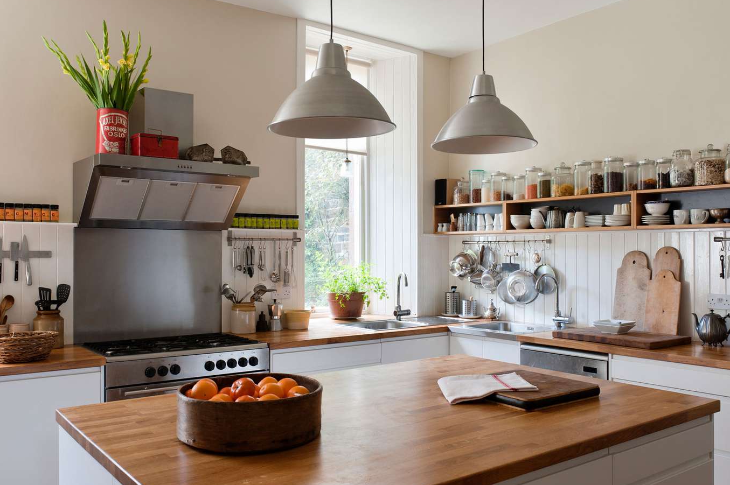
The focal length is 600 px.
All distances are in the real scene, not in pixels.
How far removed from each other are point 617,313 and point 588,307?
27 centimetres

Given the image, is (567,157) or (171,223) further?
(567,157)

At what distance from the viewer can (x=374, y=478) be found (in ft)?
4.56

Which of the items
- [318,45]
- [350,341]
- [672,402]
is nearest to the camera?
[672,402]

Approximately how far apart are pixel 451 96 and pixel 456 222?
120 cm

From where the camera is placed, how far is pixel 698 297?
367cm

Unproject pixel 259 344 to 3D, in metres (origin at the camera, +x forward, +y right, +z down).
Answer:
(3.53, -0.62, 0.60)

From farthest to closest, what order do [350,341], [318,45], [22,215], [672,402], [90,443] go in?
[318,45], [350,341], [22,215], [672,402], [90,443]

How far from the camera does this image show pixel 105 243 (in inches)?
143

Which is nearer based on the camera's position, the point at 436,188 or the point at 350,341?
the point at 350,341

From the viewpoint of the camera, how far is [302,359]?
3.73 meters

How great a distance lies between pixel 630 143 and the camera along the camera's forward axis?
407cm

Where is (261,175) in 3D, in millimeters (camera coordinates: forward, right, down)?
(4307, -746, -483)

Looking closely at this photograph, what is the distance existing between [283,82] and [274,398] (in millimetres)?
3295

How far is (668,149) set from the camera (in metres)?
3.86

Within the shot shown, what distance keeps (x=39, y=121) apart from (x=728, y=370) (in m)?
3.95

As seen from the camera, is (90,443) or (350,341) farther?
(350,341)

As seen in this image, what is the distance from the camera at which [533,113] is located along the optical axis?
4720 mm

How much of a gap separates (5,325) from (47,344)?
43 centimetres

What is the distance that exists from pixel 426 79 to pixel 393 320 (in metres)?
2.11

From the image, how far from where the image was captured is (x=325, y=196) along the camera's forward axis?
5123 millimetres

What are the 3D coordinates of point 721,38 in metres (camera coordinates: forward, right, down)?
(3.64, 2.14, -1.23)

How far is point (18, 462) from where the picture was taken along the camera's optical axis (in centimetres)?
278
